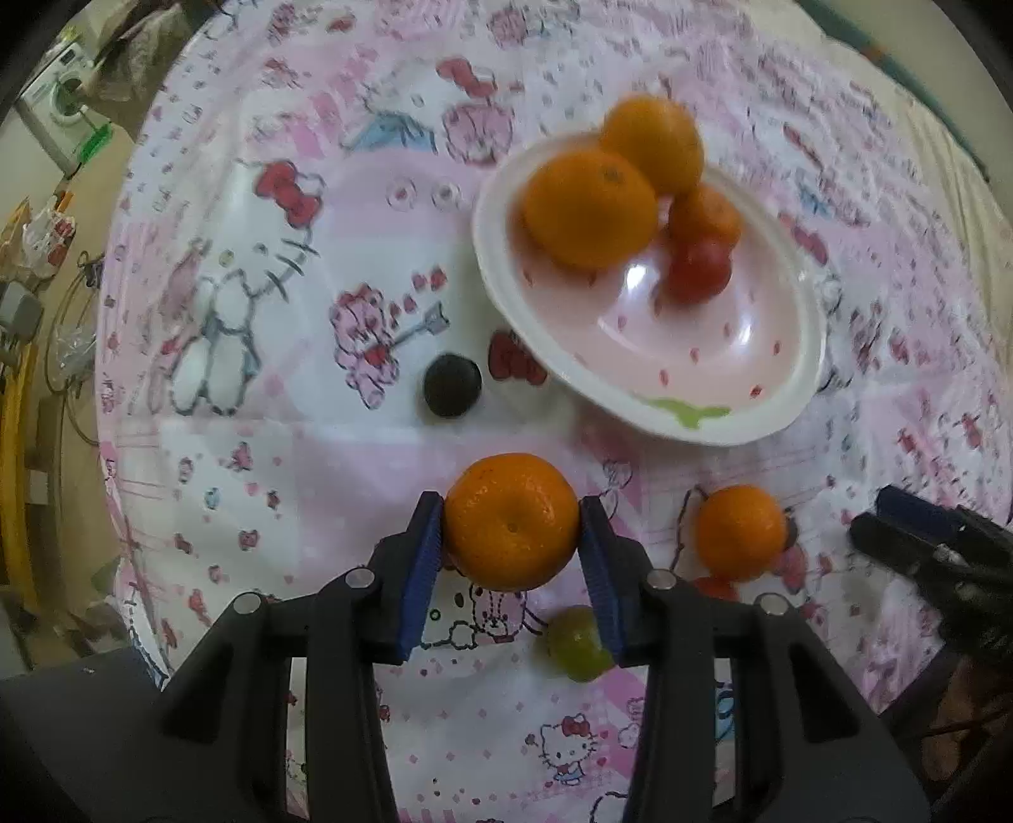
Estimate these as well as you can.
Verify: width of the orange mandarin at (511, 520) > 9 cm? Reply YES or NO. NO.
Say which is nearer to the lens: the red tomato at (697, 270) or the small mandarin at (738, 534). The small mandarin, I think.
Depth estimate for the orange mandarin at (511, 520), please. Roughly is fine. 10 cm.
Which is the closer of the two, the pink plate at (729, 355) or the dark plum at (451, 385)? The dark plum is nearer the lens.
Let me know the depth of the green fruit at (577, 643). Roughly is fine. The camera is 12 cm from the green fruit at (577, 643).
